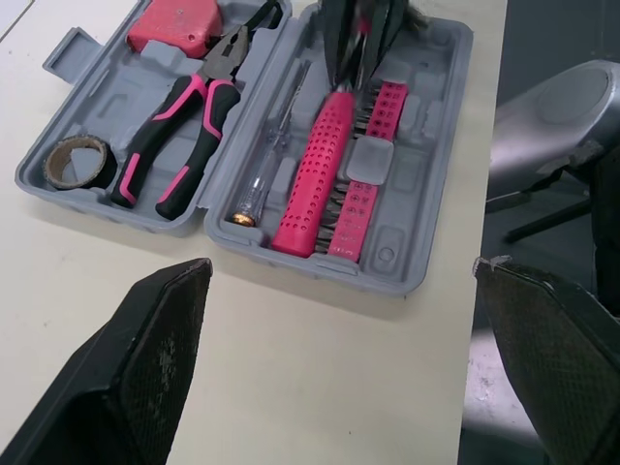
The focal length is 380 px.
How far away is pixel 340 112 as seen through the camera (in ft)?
0.751

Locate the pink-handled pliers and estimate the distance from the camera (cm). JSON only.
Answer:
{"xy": [205, 138], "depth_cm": 23.1}

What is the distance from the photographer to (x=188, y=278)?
8.3cm

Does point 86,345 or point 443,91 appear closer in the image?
point 86,345

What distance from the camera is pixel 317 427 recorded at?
0.178 metres

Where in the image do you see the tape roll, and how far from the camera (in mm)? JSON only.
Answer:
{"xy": [79, 163], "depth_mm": 238}

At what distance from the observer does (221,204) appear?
20.7 centimetres

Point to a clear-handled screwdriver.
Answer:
(272, 165)

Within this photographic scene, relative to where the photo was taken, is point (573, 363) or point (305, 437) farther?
point (305, 437)

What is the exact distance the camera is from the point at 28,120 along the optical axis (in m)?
0.264

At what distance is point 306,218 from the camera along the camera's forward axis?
20.5 centimetres

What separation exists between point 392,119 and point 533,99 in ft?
0.700

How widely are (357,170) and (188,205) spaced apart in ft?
0.325

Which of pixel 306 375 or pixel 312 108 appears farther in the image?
pixel 312 108

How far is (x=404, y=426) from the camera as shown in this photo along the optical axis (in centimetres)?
17.6

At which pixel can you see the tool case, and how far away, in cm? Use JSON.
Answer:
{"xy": [98, 87], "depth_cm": 25.9}

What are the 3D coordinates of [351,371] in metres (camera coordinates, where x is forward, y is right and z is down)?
(0.186, 0.019, 0.066)

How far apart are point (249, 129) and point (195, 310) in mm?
163

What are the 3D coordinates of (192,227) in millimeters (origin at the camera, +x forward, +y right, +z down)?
(217, -68, -5)

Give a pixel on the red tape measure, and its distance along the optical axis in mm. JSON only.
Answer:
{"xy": [177, 24], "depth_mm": 271}

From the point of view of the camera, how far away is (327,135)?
22.5 cm

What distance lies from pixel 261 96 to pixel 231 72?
0.037m
